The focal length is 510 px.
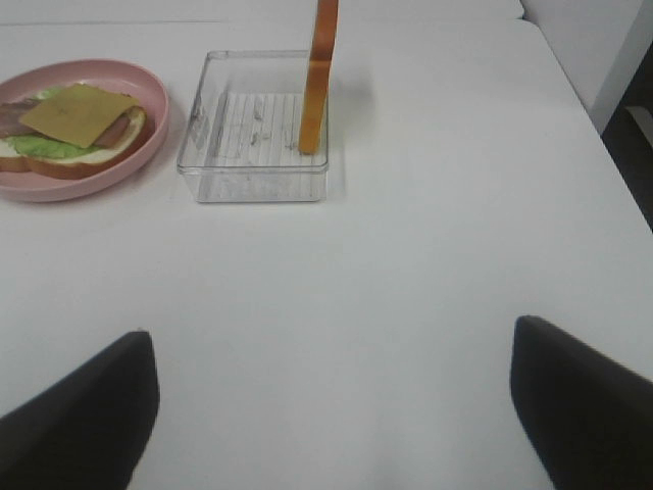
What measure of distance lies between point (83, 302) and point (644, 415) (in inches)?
16.10

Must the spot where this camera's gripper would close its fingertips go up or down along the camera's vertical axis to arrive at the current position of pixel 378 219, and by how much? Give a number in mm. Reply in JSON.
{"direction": "up", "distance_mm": 37}

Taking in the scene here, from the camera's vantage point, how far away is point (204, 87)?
0.528 metres

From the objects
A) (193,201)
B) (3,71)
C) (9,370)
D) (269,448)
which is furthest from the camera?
(3,71)

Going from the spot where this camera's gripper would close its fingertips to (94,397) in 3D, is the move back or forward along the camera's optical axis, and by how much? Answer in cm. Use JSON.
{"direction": "back", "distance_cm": 3.0}

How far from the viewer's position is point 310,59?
44.1 centimetres

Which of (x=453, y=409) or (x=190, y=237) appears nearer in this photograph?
(x=453, y=409)

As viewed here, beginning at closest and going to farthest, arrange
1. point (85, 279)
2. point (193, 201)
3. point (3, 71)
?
1. point (85, 279)
2. point (193, 201)
3. point (3, 71)

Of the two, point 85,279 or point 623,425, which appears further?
point 85,279

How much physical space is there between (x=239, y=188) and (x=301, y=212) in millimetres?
60

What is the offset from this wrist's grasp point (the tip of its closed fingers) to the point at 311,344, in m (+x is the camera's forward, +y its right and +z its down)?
(0.260, -0.011, 0.057)

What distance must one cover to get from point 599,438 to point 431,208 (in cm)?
38.8

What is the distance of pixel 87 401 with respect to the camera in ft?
0.290

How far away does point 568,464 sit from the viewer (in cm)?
9.8

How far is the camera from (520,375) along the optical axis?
0.115 meters

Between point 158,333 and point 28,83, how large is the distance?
1.166 feet

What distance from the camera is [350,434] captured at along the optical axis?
0.339 metres

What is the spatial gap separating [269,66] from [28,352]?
1.191 feet

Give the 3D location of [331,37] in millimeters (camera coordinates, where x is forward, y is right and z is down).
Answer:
(432, 4, -160)

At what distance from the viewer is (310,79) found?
17.70 inches

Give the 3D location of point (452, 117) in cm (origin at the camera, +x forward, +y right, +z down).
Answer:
(55.3, 13.6, -11.8)

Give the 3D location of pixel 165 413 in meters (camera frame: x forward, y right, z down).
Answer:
(0.349, -0.109, 0.127)

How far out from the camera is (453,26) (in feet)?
2.211

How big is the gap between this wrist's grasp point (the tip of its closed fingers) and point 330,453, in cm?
24.0

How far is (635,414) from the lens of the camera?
0.077m

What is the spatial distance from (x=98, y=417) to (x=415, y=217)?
391mm

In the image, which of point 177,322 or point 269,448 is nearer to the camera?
point 269,448
